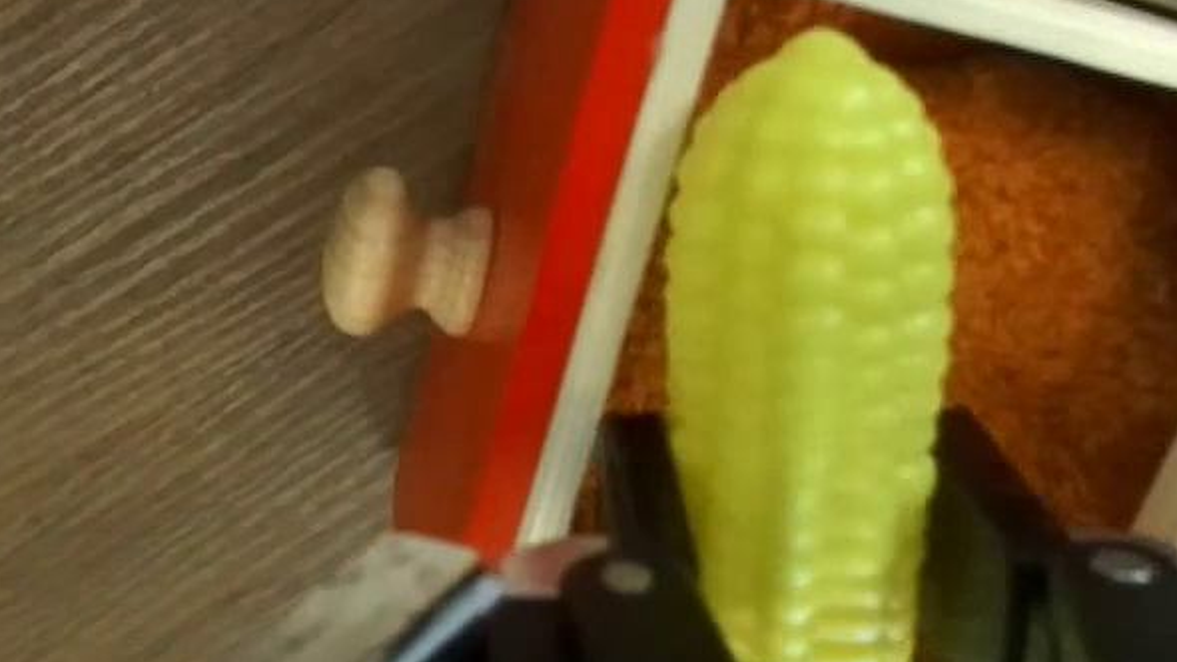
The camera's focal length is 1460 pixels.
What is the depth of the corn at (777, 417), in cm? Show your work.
Actual size ≈ 2.8 cm
Edges: (669, 417), (936, 417)
Size in pixels = 936 - 669 = 267 px
Distance = focal length * actual size / size in pixels = 1460 * 2.8 / 267 = 15.3 cm
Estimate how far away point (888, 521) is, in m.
0.153
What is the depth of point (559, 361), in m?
0.164
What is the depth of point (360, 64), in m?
0.236
